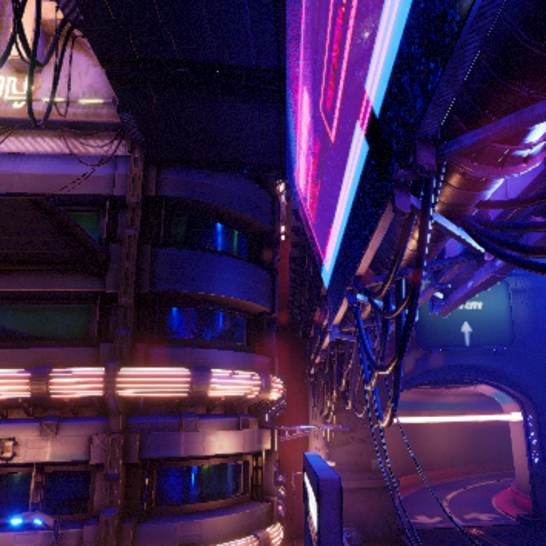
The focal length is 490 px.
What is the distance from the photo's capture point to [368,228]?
304 inches

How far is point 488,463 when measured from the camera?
227ft

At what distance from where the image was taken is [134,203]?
1555 cm

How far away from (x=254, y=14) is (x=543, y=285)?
3468cm

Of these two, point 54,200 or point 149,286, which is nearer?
point 149,286

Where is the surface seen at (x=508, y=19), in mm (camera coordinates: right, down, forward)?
(2088, -2226, 4208)

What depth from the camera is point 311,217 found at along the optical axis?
12504 mm

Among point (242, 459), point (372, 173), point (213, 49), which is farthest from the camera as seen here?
point (242, 459)

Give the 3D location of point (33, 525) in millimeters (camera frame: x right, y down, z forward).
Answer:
(-5251, 5673, 11548)

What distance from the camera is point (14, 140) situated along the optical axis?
16.3m

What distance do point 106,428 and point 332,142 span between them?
10.1m

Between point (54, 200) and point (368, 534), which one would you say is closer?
point (54, 200)

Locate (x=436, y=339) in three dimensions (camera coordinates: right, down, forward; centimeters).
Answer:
(1230, 498, 3517)

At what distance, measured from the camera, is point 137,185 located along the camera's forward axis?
15.7 metres

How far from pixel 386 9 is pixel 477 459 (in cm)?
7715

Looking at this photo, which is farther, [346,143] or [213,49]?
[213,49]

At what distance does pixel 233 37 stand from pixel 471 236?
22.1 feet

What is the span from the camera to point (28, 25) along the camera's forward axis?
15.7 m

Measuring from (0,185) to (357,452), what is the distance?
89.1 feet

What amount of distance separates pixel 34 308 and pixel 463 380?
34.8 metres

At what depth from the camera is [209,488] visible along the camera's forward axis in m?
14.6

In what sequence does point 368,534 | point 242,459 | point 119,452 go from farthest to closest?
point 368,534 > point 242,459 > point 119,452

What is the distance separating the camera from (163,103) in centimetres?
1304
